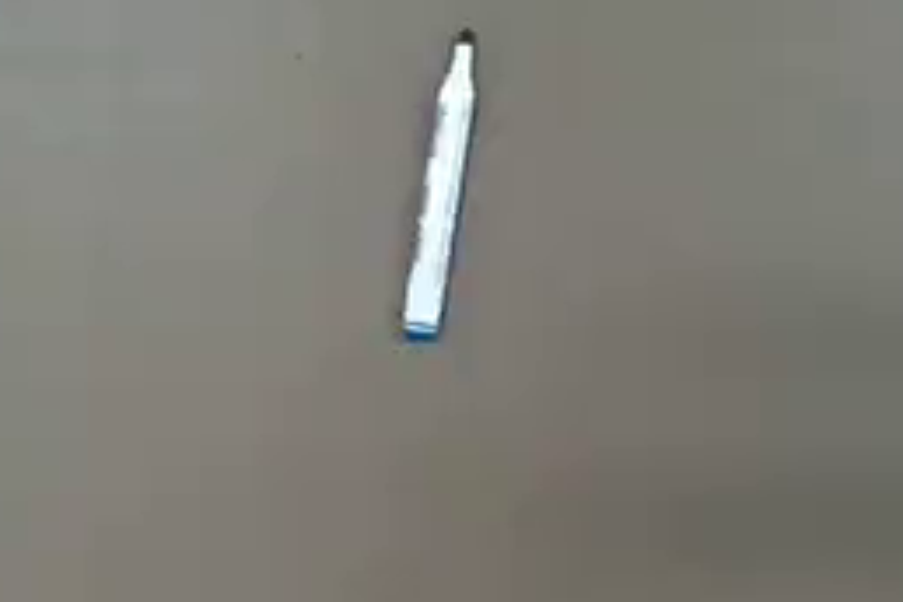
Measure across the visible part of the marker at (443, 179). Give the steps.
True span ~ 13.6 cm
Endpoints: (418, 341), (467, 34)
Apparent span = sqrt((467 - 418)**2 + (341 - 34)**2) = 311 px
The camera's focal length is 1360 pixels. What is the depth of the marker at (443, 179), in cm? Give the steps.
Depth = focal length * true span / apparent span = 1360 * 13.6 / 311 = 59.5 cm
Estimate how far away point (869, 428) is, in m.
0.609
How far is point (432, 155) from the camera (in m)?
0.596
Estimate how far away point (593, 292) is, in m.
0.606
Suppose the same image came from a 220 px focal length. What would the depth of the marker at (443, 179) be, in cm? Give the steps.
Depth = focal length * true span / apparent span = 220 * 13.6 / 311 = 9.6 cm
